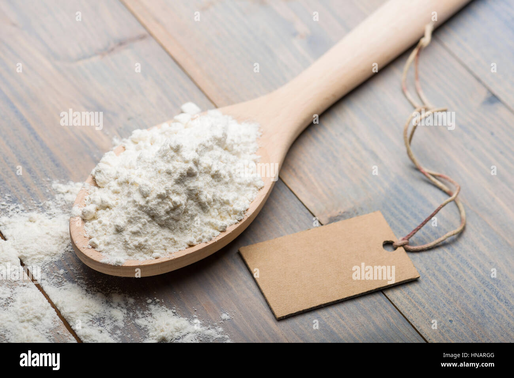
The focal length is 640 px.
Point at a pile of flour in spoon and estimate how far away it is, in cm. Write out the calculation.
Pixel: (171, 186)
Opposite edges: (87, 237), (259, 133)
Apparent size = sqrt((259 - 87)**2 + (237 - 133)**2) = 201 px
Actual size ~ 6.2 cm
Depth = focal length * actual size / apparent size = 640 * 6.2 / 201 = 19.7 cm
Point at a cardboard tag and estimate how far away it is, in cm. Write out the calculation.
Pixel: (327, 265)
Opposite edges: (254, 277), (404, 251)
Apparent size = sqrt((404 - 254)**2 + (277 - 251)**2) = 152 px
Actual size ~ 5.0 cm
Depth = focal length * actual size / apparent size = 640 * 5.0 / 152 = 21.1 cm
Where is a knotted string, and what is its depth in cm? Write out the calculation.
Pixel: (414, 160)
Opposite edges: (425, 27), (434, 245)
Apparent size = sqrt((434 - 425)**2 + (245 - 27)**2) = 218 px
Actual size ~ 7.8 cm
Depth = focal length * actual size / apparent size = 640 * 7.8 / 218 = 22.9 cm
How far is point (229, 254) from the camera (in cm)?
21.2
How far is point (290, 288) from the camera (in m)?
0.207
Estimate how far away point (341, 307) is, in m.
0.208
